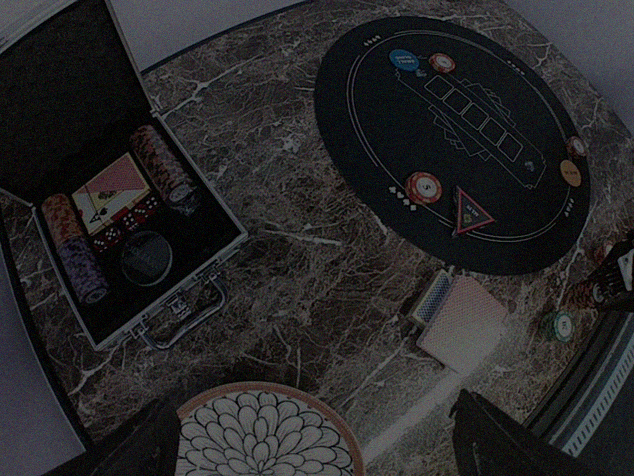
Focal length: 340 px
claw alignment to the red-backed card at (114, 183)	0.231 m left, 0.004 m up
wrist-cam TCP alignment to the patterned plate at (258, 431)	0.053 m left, 0.209 m down
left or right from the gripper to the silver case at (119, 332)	left
